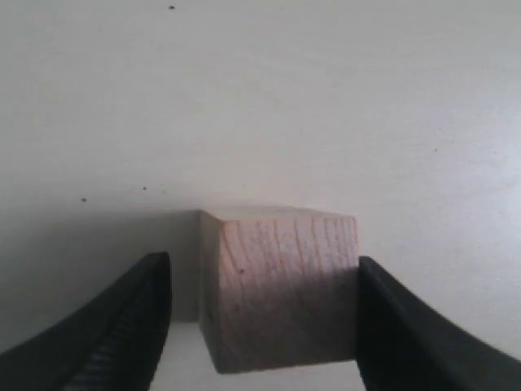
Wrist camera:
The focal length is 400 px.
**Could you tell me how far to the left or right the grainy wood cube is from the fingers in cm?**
right 0.3 centimetres

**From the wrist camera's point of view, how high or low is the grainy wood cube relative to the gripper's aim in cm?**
up 1.9 centimetres

